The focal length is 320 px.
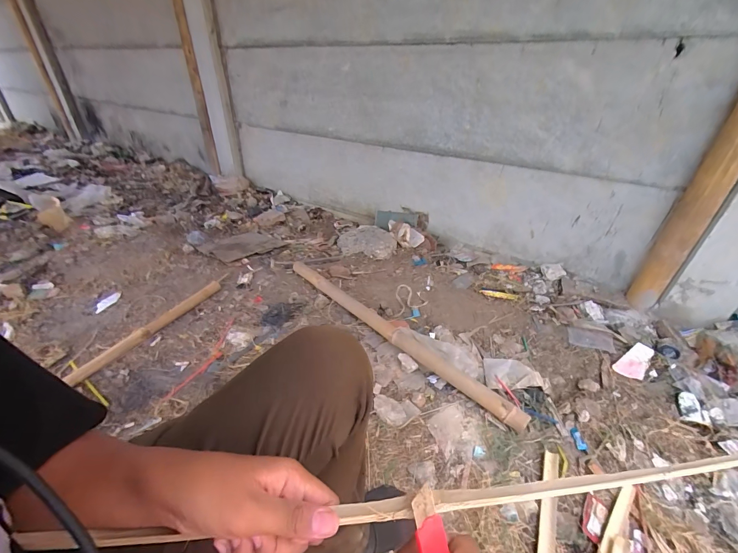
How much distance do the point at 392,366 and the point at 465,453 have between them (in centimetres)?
30.3

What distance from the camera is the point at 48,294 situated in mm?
1123

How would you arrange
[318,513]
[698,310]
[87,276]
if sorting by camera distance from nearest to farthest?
[318,513], [698,310], [87,276]

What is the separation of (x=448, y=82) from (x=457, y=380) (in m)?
0.96

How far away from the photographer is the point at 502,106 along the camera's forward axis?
1.13m

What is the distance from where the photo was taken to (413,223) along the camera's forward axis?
1574 millimetres

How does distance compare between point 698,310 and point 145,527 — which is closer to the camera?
point 145,527

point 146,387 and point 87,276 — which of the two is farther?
point 87,276

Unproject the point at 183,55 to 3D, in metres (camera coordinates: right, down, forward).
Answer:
(-0.978, -1.165, 1.663)

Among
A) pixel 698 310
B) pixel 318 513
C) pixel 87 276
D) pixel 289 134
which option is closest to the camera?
pixel 318 513

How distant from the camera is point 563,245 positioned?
1.25 metres

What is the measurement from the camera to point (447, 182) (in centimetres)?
139.2

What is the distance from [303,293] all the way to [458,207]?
2.615 feet

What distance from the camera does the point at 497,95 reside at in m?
1.13

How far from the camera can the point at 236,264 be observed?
4.337 feet

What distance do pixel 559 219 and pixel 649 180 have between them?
0.28 metres

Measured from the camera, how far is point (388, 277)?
1.29 meters

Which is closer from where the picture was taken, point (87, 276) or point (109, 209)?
point (87, 276)

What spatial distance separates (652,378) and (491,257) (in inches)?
27.78

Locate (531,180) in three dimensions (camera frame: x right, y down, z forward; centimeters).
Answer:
(62.7, -37.2, 122.1)

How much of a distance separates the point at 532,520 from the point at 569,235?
3.247 ft

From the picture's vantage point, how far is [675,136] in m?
0.93

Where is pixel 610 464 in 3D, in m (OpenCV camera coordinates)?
(0.538, 0.419, 0.704)
